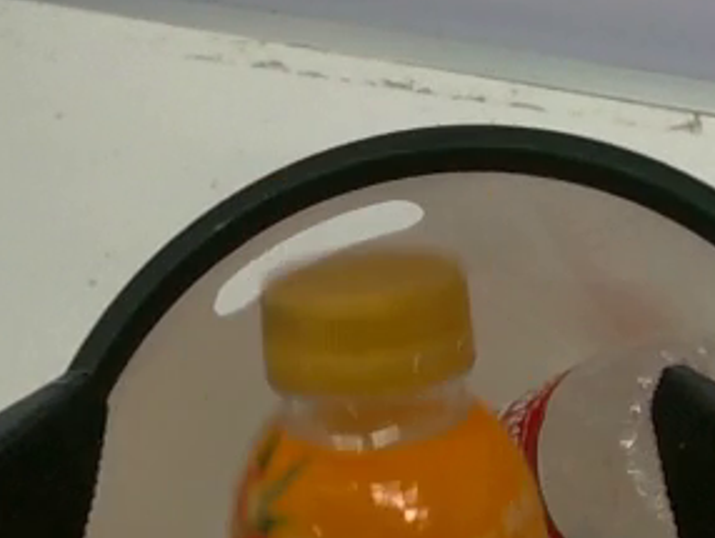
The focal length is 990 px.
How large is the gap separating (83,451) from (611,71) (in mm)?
453

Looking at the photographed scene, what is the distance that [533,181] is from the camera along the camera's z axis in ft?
0.797

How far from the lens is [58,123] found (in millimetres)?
556

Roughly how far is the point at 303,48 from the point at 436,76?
0.256ft

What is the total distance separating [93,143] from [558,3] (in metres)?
0.264

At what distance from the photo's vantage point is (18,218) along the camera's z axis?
1.749 ft

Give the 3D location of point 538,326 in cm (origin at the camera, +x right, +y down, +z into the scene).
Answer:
(5.0, 1.6, 26.9)

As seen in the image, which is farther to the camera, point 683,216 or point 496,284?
point 496,284

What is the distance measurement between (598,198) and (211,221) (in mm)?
94

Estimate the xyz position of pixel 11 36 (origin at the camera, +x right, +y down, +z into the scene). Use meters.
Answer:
(-0.205, -0.138, 0.587)

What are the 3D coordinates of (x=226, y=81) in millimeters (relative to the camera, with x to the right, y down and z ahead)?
(-74, -106, 556)

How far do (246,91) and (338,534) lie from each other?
42.1 cm

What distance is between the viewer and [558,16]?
0.525m

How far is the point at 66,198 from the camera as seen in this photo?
1.756 ft

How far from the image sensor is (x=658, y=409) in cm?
14.9

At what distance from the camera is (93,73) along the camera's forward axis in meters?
0.568

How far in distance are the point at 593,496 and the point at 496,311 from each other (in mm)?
58

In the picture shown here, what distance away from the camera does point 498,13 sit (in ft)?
1.753

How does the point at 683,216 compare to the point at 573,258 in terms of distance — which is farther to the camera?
the point at 573,258

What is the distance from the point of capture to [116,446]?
0.232 meters
